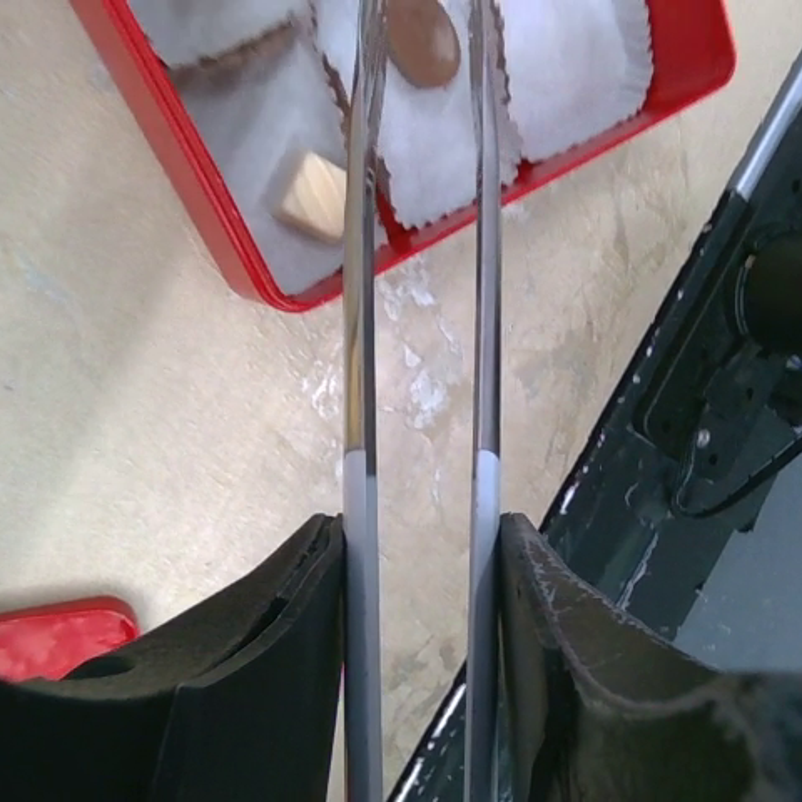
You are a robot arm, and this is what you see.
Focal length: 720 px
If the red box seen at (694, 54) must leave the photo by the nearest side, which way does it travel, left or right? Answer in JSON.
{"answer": "right"}

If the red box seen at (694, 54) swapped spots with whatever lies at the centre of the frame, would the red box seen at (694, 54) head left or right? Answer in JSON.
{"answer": "left"}

